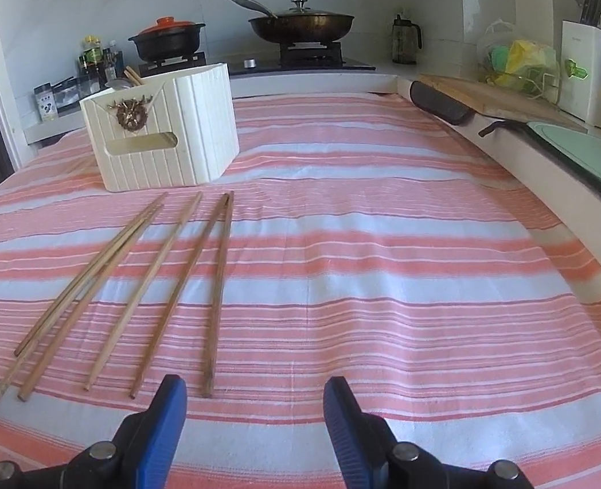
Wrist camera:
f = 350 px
What's the depth of the spot at <508, 89> in this frame?

59.5 cm

the depth at the spot at <425, 338>?

19.0 cm

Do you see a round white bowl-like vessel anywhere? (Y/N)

N

